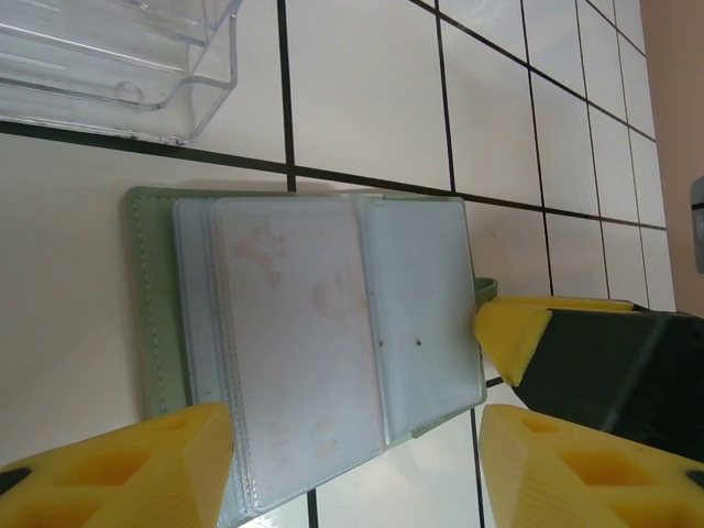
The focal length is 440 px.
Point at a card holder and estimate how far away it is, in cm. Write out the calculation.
Pixel: (330, 341)
Edges: (316, 197), (347, 471)
Apparent size = √((347 - 316)² + (471 - 197)²) = 276 px
Physical size ≈ 9.8 cm
Depth = focal length · physical size / apparent size = 440 · 9.8 / 276 = 15.6 cm
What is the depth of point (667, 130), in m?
0.518
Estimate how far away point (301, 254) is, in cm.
15.1
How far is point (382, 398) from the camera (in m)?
0.170
